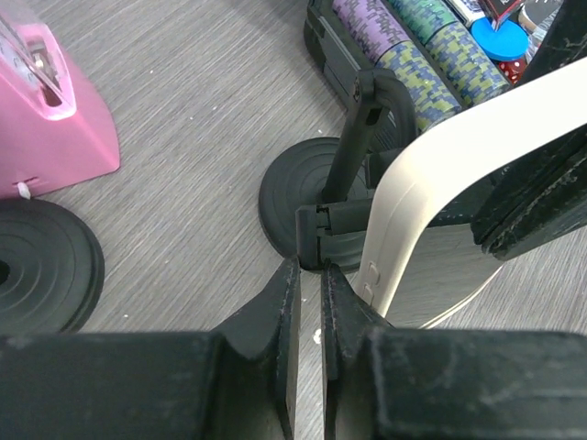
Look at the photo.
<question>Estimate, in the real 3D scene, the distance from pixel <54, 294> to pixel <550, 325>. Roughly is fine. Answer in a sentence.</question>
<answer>I'd say 36 centimeters.</answer>
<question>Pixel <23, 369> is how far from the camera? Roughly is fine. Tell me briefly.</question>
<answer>About 3 centimeters.</answer>
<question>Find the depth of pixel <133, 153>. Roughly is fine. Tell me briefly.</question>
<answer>About 32 centimeters from the camera.</answer>
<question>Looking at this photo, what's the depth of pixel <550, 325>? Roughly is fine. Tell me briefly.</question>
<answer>Approximately 30 centimeters.</answer>
